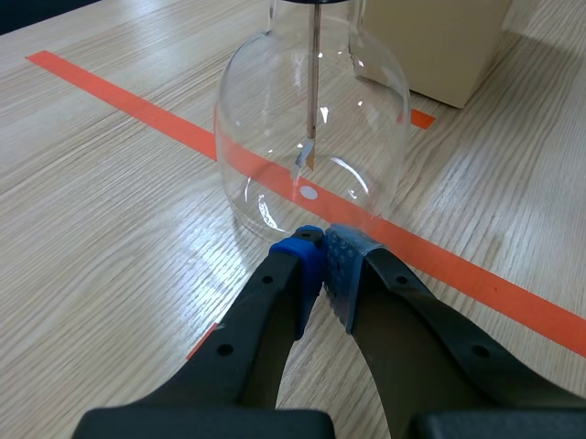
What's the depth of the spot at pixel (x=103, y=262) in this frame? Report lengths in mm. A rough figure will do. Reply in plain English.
185 millimetres, roughly.
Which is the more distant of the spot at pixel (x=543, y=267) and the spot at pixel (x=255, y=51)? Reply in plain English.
The spot at pixel (x=543, y=267) lies farther out.
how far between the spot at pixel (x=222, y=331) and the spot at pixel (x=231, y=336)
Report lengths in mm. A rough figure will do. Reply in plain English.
Looks like 3 millimetres.
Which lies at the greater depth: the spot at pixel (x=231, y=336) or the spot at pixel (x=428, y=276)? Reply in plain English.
The spot at pixel (x=428, y=276) is farther.
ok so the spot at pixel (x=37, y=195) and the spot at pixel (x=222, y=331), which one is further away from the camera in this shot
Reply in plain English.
I'd go with the spot at pixel (x=37, y=195).
